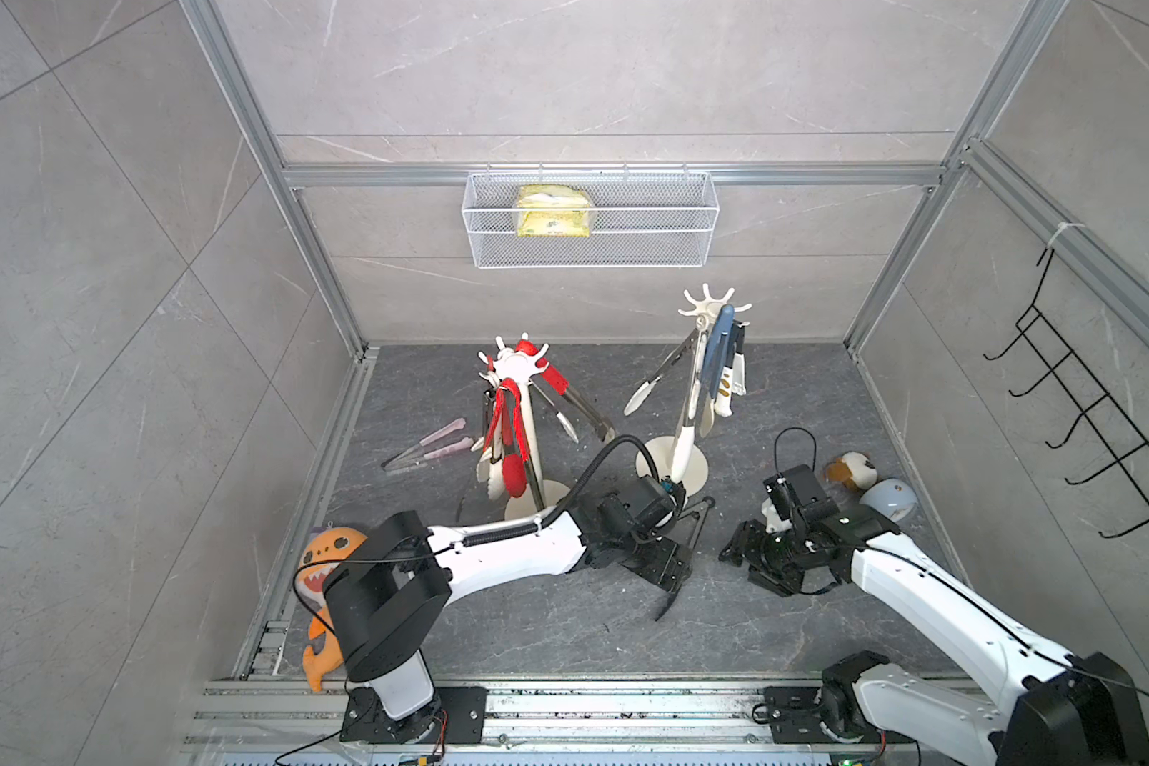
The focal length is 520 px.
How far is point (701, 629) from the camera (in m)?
0.831
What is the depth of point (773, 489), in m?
0.697
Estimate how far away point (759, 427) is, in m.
1.084
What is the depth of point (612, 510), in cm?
65.8
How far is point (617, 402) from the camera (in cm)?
112.2
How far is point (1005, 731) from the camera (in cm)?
42.3
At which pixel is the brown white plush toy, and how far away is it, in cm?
(854, 468), 99.0 cm
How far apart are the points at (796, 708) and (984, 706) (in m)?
0.295
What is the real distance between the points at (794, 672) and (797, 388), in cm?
58.3
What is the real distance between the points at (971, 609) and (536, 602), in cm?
59.5
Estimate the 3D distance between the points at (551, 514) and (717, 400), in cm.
35.3
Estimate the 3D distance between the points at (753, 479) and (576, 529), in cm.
54.0
